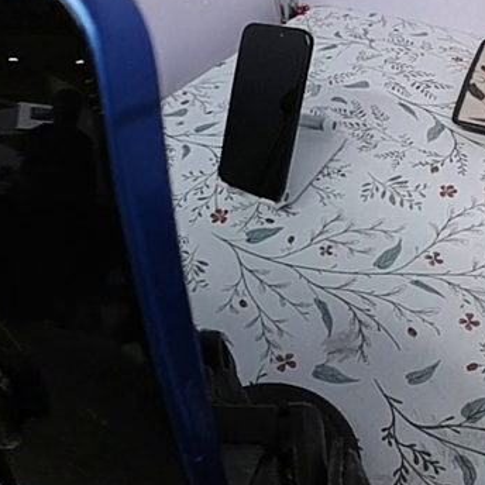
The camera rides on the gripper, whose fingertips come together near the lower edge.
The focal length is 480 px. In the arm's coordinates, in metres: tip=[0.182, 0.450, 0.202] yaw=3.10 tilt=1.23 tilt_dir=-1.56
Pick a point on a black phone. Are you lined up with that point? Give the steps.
Black phone: at (275, 52)
Going straight down, the gripper lands at: (310, 471)
Offset right in the picture ≈ -0.031 m
Offset up in the picture ≈ 0.340 m
Picture right, in the arm's axes = (cos(yaw), sin(yaw)) = (cos(3.10), sin(3.10)) = (-0.999, 0.042)
Picture up, in the arm's axes = (-sin(yaw), cos(yaw)) = (-0.042, -0.999)
Move = offset right × picture right + offset up × picture up = -0.031 × (-0.999, 0.042) + 0.340 × (-0.042, -0.999) = (0.017, -0.341) m
New position = tip + move = (0.182, 0.450) + (0.017, -0.341) = (0.199, 0.109) m
Distance to move = √(0.017² + (-0.341)²) = 0.341 m
Lined up (within 0.02 m)? 0.341 ≥ 0.02, so no
